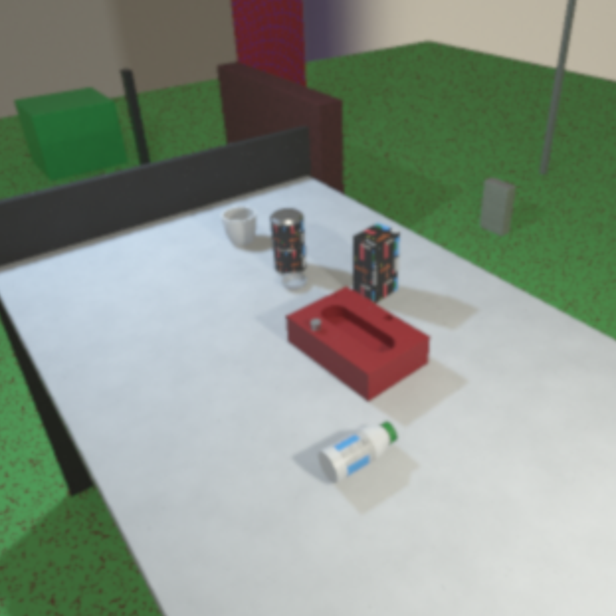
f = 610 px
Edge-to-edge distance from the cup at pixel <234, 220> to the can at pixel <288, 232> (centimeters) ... 9.9
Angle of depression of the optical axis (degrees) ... 34
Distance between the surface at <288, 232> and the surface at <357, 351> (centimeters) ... 33.9
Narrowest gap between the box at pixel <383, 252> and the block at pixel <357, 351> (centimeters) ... 4.8
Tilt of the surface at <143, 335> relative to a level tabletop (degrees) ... 0
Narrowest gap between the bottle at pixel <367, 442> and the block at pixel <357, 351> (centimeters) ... 7.1
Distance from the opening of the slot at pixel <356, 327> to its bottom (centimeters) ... 2.4
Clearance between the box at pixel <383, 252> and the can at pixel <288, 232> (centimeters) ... 13.0
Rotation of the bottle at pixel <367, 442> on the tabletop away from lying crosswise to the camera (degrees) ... 33
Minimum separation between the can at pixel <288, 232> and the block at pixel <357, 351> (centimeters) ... 16.1
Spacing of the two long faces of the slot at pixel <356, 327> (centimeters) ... 4.7
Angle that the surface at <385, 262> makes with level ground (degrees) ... 90
